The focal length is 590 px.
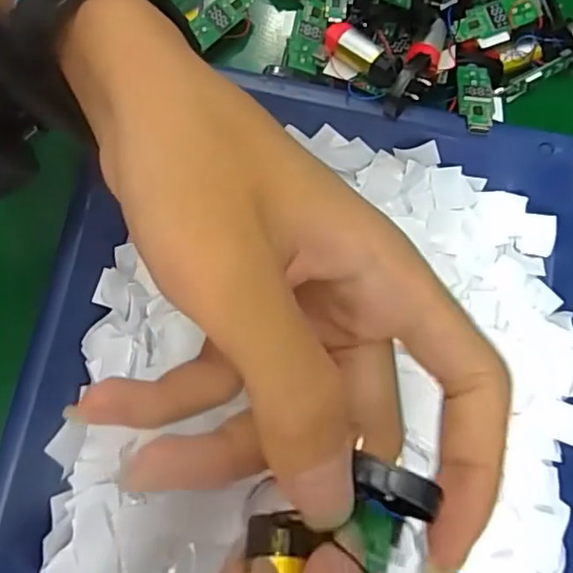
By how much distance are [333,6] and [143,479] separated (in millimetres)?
225

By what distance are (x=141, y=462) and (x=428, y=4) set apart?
21.4 cm

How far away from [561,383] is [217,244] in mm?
205

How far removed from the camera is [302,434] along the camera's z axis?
0.125 m

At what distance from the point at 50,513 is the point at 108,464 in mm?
27

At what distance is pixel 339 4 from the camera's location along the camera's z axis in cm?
27.0

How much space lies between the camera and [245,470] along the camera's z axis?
164 millimetres

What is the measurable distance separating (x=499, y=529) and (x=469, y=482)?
139mm

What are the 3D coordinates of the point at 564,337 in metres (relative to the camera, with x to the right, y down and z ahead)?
(0.124, 0.020, 0.273)

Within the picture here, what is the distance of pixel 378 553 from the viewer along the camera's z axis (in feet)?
0.501

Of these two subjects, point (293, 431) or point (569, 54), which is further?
point (569, 54)

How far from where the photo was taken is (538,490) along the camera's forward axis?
0.901 feet

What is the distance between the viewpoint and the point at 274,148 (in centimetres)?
14.5

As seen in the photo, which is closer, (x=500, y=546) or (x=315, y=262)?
(x=315, y=262)

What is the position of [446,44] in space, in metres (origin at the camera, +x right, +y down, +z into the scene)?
(0.077, -0.116, 0.267)

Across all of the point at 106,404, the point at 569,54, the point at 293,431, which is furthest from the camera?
the point at 569,54

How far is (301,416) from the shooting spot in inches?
4.83

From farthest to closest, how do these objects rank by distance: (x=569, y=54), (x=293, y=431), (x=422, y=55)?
1. (x=569, y=54)
2. (x=422, y=55)
3. (x=293, y=431)

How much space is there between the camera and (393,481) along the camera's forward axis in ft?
0.473

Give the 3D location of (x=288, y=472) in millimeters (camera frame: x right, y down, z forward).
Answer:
(0, 36, 131)

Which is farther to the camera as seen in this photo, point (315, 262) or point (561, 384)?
point (561, 384)

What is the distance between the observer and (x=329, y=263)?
0.474ft
